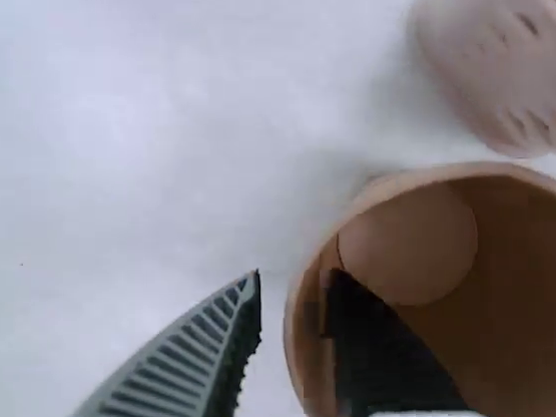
(1) Which has more distance from the camera: pixel [425, 380] or pixel [413, 77]?
A. pixel [425, 380]
B. pixel [413, 77]
Solution: B.
(2) I need to know: is pixel [68, 10] over 8 centimeters from the camera?
A. Yes
B. No
Solution: A.
(3) Pixel [28, 290] or pixel [314, 92], farther from camera?
A. pixel [314, 92]
B. pixel [28, 290]
Solution: B.
(4) Estimate depth: pixel [61, 415].
A. 92.1 centimeters
B. 21.0 centimeters
C. 44.0 centimeters
D. 192.9 centimeters
Solution: B.
(5) how far apart pixel [61, 415] and pixel [425, 380]
A. 72.6 centimeters
B. 45.9 centimeters
C. 18.3 centimeters
D. 29.0 centimeters
Solution: C.
(6) For the log: distance between pixel [314, 92] and pixel [423, 121]?
A. 4.0 centimeters
B. 1.6 centimeters
C. 2.5 centimeters
Solution: A.
(7) Report the point-to-point distance between pixel [68, 10] and pixel [28, 290].
A. 16.9 centimeters
B. 11.4 centimeters
C. 25.1 centimeters
Solution: B.
(8) Determine whether pixel [423, 121] is located at a distance greater than 6.7 centimeters from the camera.
A. Yes
B. No
Solution: A.
